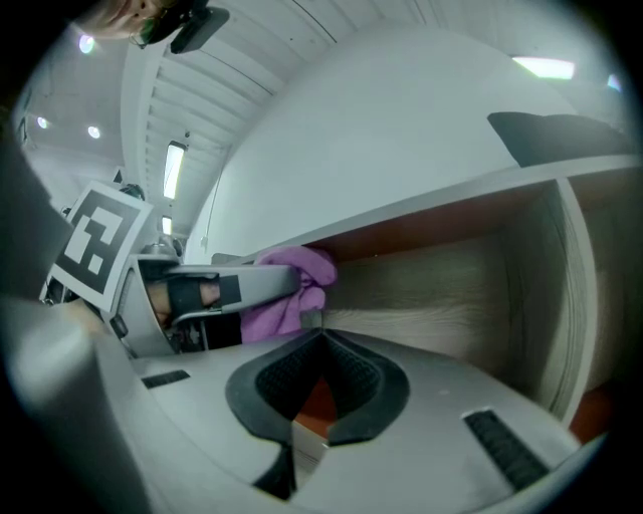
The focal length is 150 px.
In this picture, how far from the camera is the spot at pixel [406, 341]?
18.3 cm
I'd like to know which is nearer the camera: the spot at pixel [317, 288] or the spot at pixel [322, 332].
The spot at pixel [322, 332]
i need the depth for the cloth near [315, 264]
15.4 cm
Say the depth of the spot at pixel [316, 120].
41.3 cm
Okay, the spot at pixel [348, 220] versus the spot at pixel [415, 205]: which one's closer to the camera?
The spot at pixel [415, 205]
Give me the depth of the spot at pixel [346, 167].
30.7 cm
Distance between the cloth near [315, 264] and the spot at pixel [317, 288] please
2.7 cm
